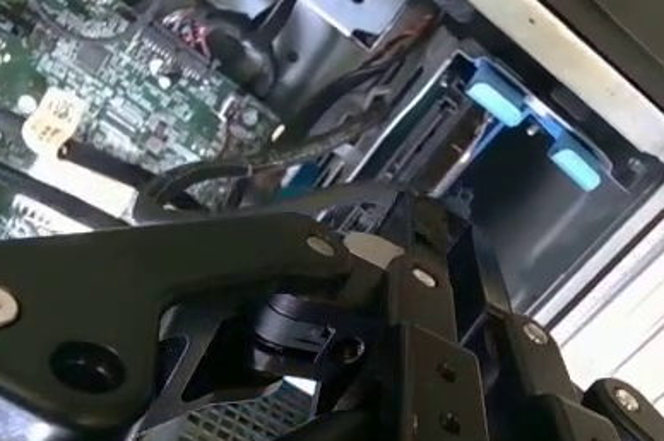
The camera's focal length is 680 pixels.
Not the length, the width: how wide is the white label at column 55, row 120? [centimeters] 1.3cm
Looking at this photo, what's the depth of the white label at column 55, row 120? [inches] 8.1in
